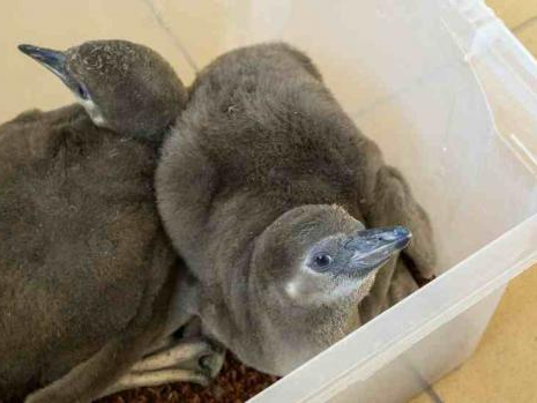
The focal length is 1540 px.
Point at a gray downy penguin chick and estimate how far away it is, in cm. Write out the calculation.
Pixel: (283, 209)
Edges: (232, 52), (325, 348)
Size in the image = sqrt((325 - 232)^2 + (348 - 52)^2) = 310 px
Real size ≈ 20.0 cm
Depth = focal length * real size / size in the image = 1540 * 20.0 / 310 = 99.4 cm
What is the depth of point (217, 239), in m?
0.99
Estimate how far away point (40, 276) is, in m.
0.97
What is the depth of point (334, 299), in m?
0.94
